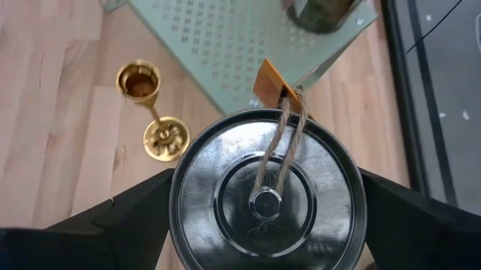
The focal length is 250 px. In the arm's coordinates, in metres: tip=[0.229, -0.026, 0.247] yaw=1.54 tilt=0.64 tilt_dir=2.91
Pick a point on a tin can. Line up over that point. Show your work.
Tin can: pixel (268, 190)
Spot straight below the gripper: (262, 179)
Error right in the image ≈ -0.001 m
Error up in the image ≈ -0.006 m
Image right, in the arm's axes = (cos(yaw), sin(yaw)) = (cos(1.54), sin(1.54)) = (0.031, 1.000)
Image up, in the arm's axes = (-sin(yaw), cos(yaw)) = (-1.000, 0.031)
Move = error right × image right + error up × image up = -0.001 × (0.031, 1.000) + (-0.006) × (-1.000, 0.031) = (0.006, -0.001) m
New position = tip + move = (0.229, -0.026) + (0.006, -0.001) = (0.235, -0.027) m
Distance to move = √(0.006² + (-0.001)²) = 0.006 m
Already lined up (within 0.02 m)? 0.006 < 0.02, so yes
